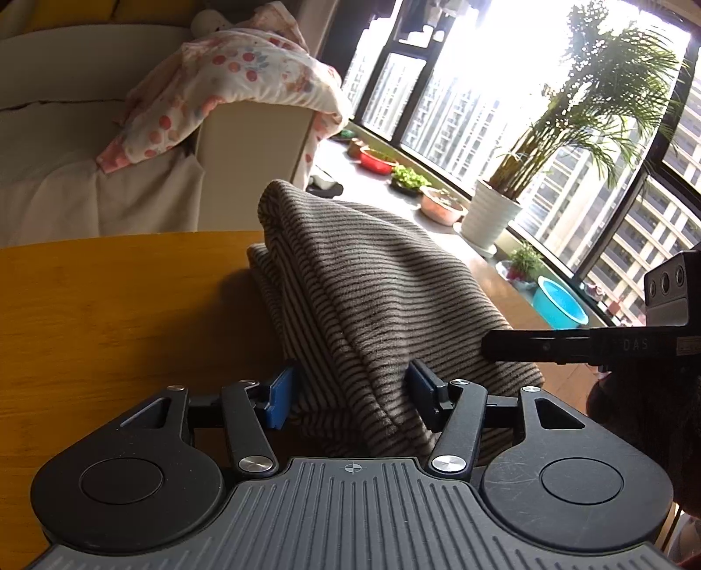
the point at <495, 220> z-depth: 174.1 centimeters.
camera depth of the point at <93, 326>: 15.3 centimeters.
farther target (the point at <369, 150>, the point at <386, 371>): The point at <369, 150>.
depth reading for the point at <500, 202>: 166.2 centimeters.
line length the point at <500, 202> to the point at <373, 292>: 178.6 centimeters.
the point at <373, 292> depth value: 15.6 centimeters.
